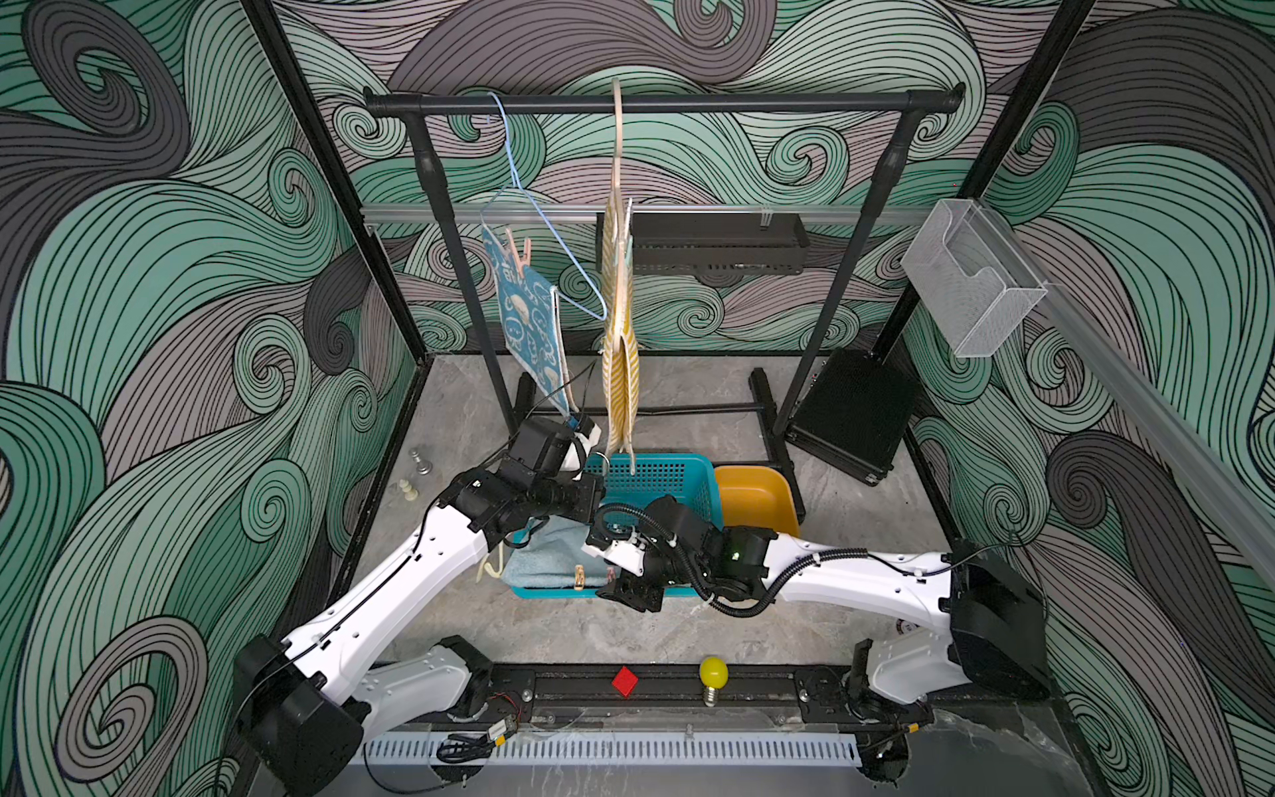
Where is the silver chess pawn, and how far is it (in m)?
(424, 467), 1.004 m
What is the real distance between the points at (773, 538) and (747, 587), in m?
0.063
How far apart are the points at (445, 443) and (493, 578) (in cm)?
40.2
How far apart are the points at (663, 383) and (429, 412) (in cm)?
55.6
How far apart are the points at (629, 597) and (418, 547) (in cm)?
29.5
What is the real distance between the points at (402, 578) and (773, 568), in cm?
38.4
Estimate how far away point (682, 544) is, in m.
0.575
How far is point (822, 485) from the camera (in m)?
0.995
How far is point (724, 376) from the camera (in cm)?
119.5
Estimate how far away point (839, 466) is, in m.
1.003
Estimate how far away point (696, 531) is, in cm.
58.9
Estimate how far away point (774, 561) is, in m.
0.543
